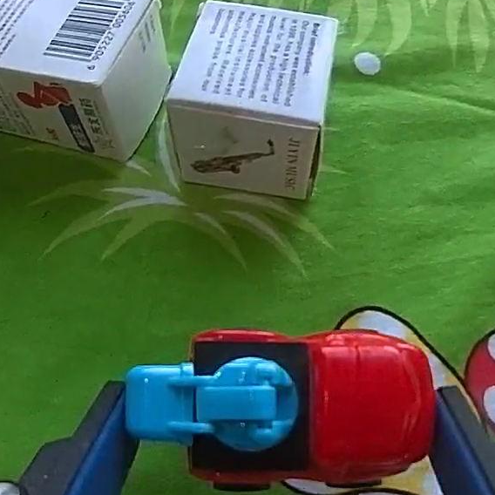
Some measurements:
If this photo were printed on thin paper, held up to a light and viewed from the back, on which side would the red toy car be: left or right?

left

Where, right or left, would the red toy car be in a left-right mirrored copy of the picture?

left

